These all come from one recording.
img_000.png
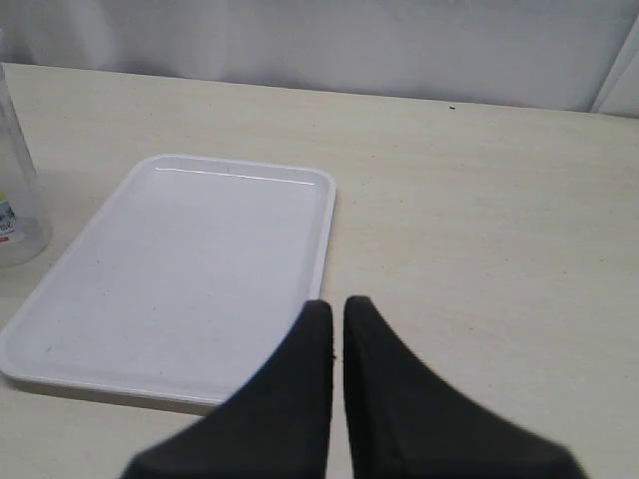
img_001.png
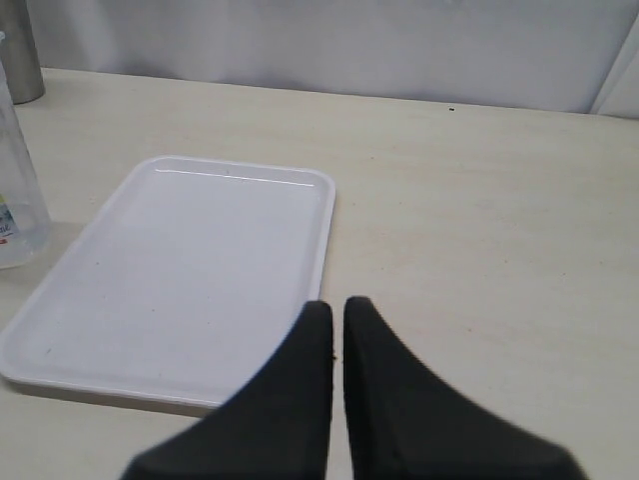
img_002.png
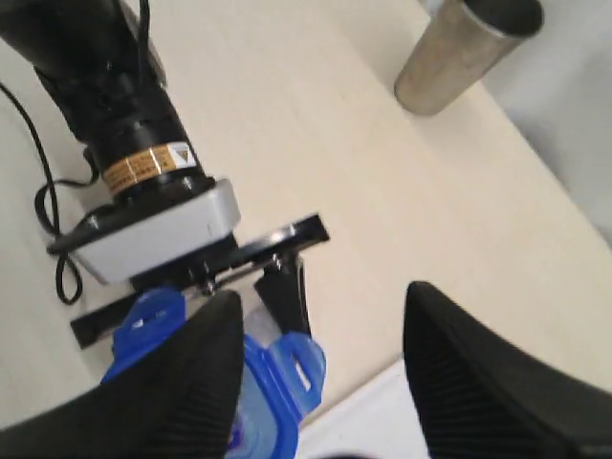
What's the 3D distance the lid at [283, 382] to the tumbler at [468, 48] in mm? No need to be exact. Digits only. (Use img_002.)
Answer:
347
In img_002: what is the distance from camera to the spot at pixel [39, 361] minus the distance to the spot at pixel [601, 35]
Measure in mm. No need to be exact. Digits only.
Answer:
-129
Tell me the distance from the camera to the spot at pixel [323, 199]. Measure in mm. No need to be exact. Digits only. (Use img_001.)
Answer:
485
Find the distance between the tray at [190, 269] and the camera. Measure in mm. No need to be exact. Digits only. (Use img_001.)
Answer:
403
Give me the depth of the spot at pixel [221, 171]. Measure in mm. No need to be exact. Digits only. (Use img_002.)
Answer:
434
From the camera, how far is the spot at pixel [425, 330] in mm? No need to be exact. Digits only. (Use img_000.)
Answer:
363
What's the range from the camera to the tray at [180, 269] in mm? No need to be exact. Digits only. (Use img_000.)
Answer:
401
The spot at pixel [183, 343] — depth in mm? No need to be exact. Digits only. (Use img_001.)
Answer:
345
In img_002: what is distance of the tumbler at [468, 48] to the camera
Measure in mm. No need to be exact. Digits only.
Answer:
428
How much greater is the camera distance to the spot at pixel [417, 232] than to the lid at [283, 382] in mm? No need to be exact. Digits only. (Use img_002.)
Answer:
259
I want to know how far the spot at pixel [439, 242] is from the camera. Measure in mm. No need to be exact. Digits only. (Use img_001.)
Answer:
447
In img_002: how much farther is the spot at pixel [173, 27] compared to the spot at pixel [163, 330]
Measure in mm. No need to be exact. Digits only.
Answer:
279
